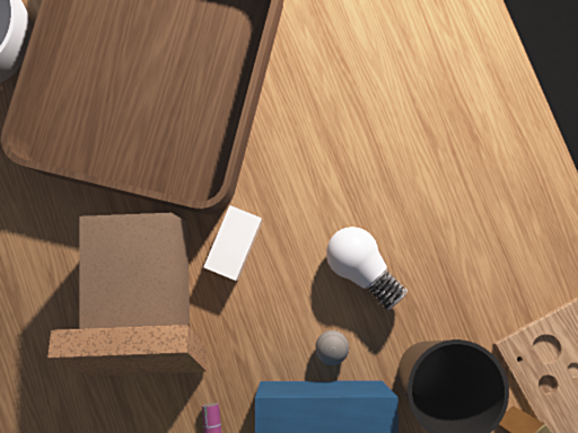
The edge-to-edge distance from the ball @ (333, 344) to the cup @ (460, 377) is 4.4 cm.
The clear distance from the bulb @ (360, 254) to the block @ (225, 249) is 5.9 cm.
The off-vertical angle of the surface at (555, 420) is 90°.
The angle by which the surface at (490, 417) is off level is 82°.
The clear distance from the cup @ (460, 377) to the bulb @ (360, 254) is 3.6 cm.
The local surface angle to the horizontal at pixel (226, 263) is 0°.
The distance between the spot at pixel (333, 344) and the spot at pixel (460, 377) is 10.8 cm.
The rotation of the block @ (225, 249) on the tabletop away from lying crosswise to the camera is 68°.
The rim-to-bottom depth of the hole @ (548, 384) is 0.7 cm.
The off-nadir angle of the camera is 6°.
